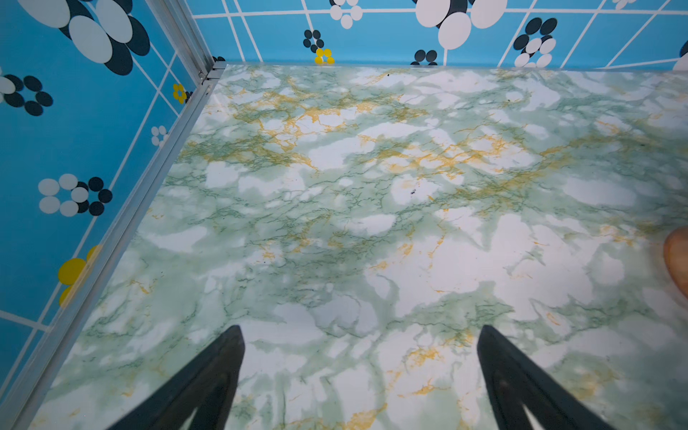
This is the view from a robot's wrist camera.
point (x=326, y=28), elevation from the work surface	38 millimetres
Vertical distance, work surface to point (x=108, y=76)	62 millimetres
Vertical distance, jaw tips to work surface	143 millimetres
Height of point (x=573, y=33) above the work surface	35 millimetres
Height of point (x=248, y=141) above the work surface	0 millimetres
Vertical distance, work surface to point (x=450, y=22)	47 millimetres
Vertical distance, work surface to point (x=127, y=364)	0 millimetres
